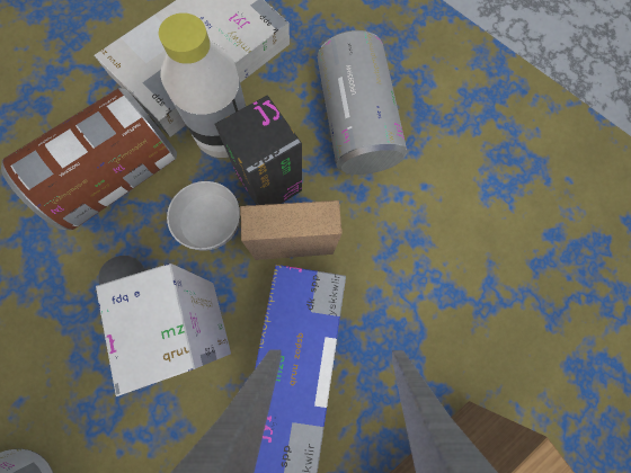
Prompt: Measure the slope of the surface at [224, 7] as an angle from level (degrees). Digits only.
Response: 0

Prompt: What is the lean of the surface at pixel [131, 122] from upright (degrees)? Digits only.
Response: 72

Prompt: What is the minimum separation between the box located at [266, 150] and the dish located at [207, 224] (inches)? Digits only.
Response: 0.5

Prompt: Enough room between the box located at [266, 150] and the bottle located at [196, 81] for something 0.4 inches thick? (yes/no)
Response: yes

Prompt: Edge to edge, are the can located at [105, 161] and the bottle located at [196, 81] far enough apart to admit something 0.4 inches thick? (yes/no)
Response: yes

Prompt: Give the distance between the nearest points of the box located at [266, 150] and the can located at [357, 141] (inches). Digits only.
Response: 1.4

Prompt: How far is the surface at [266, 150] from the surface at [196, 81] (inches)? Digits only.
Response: 2.7

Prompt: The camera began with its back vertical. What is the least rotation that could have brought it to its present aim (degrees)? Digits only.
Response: 78

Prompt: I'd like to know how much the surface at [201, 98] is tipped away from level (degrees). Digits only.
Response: 65

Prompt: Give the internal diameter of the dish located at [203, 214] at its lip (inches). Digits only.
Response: 2.3

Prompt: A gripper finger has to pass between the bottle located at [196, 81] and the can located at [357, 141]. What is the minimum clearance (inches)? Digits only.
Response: 2.9

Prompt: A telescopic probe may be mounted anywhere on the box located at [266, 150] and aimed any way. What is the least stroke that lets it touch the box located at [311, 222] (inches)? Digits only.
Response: 0.7

